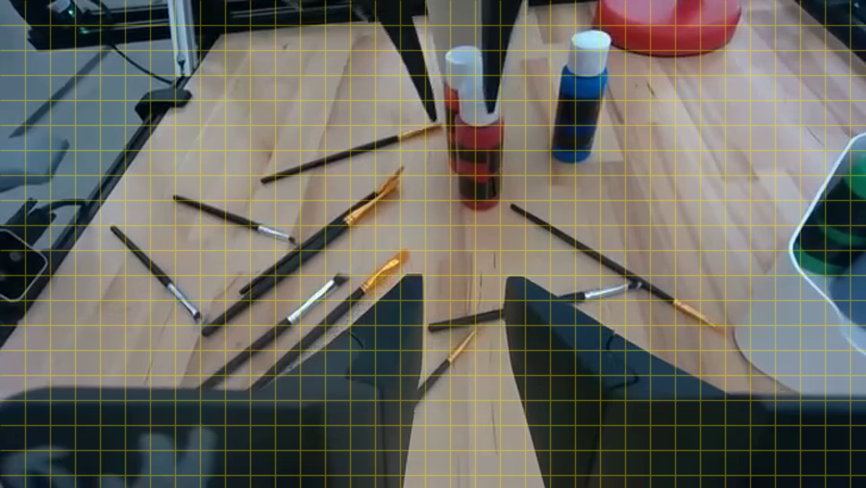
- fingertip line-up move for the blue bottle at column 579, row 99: 10.1 centimetres to the right, 4.3 centimetres up.
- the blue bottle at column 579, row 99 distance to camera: 32.7 centimetres.
